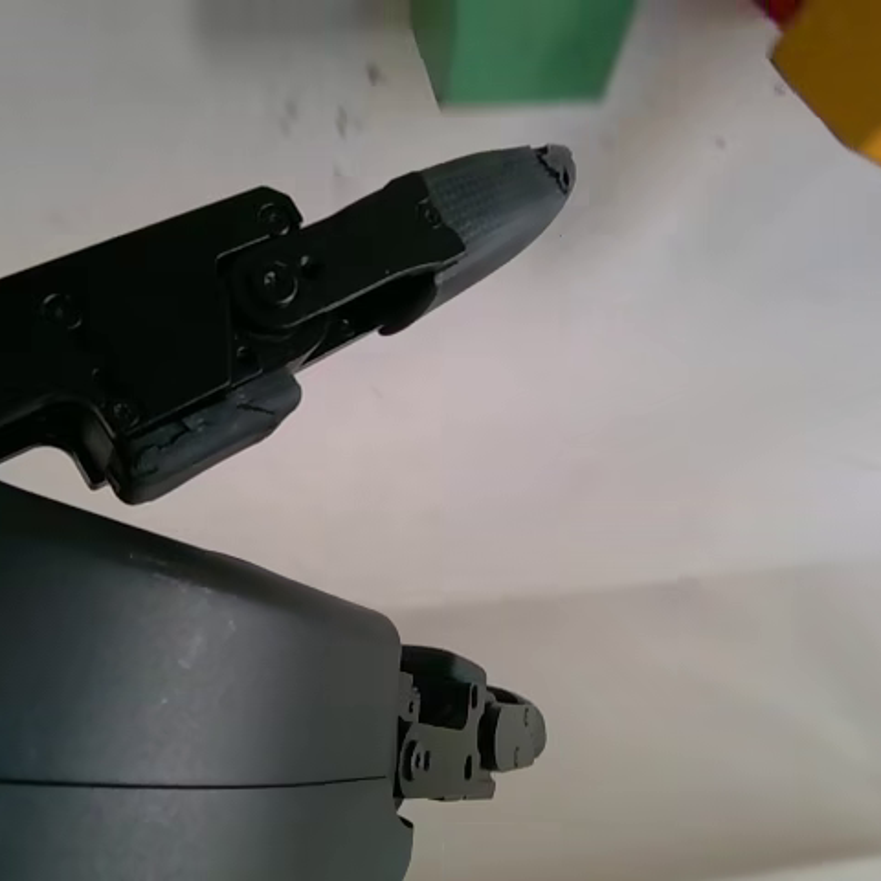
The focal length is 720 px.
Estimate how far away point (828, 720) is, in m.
0.654
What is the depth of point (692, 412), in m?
0.448
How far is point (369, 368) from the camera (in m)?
0.375
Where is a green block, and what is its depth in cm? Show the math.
Pixel: (490, 50)
Edges: (421, 52), (617, 52)
Size in the image = 617 − 421 = 196 px
Actual size ≈ 5.4 cm
Distance from the camera = focal length × actual size / size in the image = 720 × 5.4 / 196 = 19.8 cm
